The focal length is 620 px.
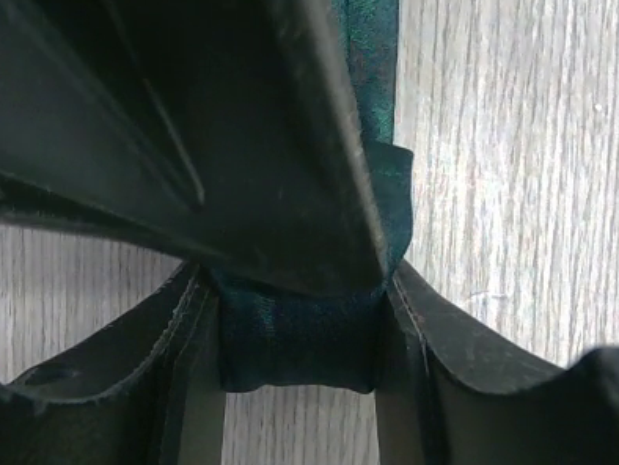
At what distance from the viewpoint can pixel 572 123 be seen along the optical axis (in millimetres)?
152

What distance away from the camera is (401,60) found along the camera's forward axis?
150mm

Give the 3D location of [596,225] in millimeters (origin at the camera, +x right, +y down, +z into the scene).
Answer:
(73, -2, 155)

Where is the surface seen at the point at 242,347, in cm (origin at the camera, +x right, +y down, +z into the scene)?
(-1.3, 2.2, 12.3)

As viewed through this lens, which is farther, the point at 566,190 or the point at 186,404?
the point at 566,190

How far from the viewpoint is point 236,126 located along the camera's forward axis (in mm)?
67

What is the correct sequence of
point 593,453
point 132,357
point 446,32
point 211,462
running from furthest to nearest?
point 446,32, point 211,462, point 132,357, point 593,453

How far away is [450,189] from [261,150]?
0.303 ft

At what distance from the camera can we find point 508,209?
0.154 m

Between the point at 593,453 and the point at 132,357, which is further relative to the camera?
the point at 132,357

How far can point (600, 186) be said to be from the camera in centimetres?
15.4

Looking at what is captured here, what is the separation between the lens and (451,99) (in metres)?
0.151

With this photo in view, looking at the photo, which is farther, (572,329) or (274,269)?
(572,329)

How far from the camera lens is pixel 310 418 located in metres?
0.160

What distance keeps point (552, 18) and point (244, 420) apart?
12.7 centimetres

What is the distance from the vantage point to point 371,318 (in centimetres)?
12.2

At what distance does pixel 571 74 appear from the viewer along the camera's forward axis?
15.1 centimetres

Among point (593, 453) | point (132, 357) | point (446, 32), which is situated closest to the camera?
point (593, 453)

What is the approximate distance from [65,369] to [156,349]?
0.013 metres

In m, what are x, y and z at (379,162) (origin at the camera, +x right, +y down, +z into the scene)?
(0.015, -0.015, 0.128)

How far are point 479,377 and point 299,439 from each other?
9.8 cm

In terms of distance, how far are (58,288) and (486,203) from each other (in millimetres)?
109
